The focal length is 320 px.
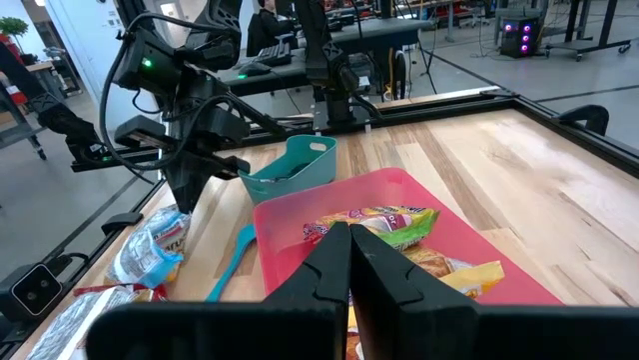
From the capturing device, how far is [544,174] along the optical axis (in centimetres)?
45.5

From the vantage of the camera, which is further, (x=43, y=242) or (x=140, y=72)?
(x=43, y=242)

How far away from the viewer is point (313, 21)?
0.588 metres

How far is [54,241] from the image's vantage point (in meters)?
2.222

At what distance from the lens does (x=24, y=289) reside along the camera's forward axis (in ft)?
1.129

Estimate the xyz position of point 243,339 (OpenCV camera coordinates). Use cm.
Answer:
(-0.8, 1.7, 3.5)

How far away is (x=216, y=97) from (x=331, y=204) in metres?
0.208

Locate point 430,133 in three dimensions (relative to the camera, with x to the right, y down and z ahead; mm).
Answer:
(217, -95, 637)

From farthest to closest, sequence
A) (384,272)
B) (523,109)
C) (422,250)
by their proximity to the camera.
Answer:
(523,109) → (422,250) → (384,272)

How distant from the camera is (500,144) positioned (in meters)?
0.553

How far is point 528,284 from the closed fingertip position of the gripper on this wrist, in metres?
0.189

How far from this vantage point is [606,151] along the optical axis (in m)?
0.461

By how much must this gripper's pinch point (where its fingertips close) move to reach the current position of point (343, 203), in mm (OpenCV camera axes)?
(19, 8, 289)

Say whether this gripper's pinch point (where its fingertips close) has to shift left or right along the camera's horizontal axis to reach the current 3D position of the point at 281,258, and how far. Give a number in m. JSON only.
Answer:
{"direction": "left", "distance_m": 0.057}

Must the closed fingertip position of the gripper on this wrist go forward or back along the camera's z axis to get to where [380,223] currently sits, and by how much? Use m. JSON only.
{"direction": "forward", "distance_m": 0.182}

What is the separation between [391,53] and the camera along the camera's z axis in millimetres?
1585

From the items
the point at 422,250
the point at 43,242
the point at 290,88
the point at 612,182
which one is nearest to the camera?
the point at 422,250

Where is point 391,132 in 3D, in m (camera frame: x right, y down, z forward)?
(0.149, -0.102, 0.674)

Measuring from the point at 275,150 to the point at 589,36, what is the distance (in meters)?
4.983

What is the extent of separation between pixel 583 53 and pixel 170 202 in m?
4.981

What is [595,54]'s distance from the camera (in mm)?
3786

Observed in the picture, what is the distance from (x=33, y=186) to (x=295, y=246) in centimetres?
391.0

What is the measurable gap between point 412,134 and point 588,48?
440.6cm

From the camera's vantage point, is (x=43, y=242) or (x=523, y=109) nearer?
(x=523, y=109)

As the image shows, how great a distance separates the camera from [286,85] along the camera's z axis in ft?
3.727

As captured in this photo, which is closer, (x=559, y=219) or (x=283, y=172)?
(x=559, y=219)

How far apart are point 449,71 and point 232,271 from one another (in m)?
4.291
